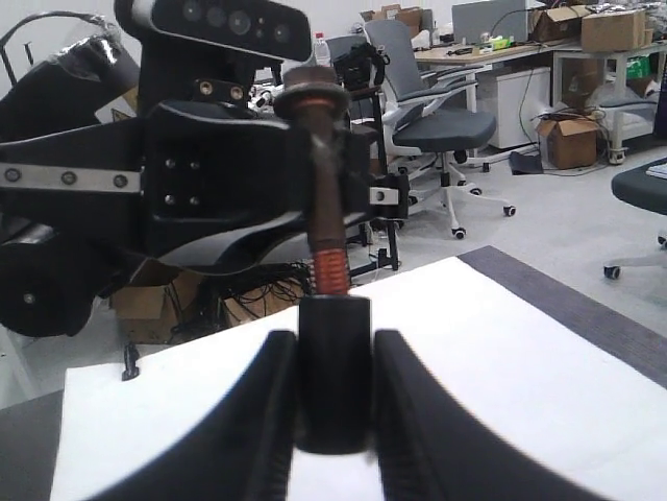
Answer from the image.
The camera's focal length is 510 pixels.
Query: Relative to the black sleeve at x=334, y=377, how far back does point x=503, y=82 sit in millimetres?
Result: Measured from the camera, point x=503, y=82 sits behind the black sleeve at x=334, y=377 by 3312 mm.
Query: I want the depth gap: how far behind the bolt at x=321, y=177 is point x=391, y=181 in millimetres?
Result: The distance from the camera to point x=391, y=181 minus the distance to the bolt at x=321, y=177 comes out to 103 mm.
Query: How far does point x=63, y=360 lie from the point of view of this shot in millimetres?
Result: Point x=63, y=360 appears at a camera distance of 2125 mm.
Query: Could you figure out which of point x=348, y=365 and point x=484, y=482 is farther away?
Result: Seen from the camera, of point x=348, y=365 and point x=484, y=482 the further one is point x=348, y=365.
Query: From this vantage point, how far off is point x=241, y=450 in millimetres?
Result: Point x=241, y=450 appears at a camera distance of 71 mm.
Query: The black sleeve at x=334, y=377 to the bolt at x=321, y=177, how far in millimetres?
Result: Taking depth into account, the black sleeve at x=334, y=377 and the bolt at x=321, y=177 are 48 mm apart.
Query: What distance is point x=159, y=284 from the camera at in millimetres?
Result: The camera's distance to point x=159, y=284 comes out to 2100 mm.
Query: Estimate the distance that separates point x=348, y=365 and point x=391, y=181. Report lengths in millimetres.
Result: A string stretched from point x=348, y=365 to point x=391, y=181 would measure 132 mm.
